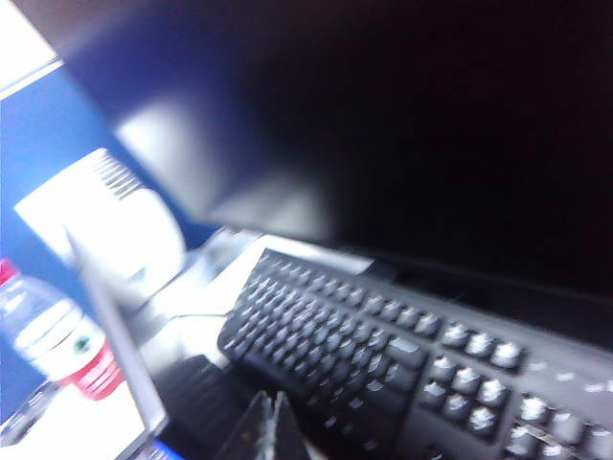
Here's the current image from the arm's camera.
whats closer to the camera point column 6, row 209 or point column 464, row 335
Point column 464, row 335 sits closer.
Let me know the depth of point column 201, row 377. No need to be exact.
Maybe 488 millimeters.
Which has the larger depth value, point column 402, row 99 or the desktop keyboard at column 402, row 364?
the desktop keyboard at column 402, row 364
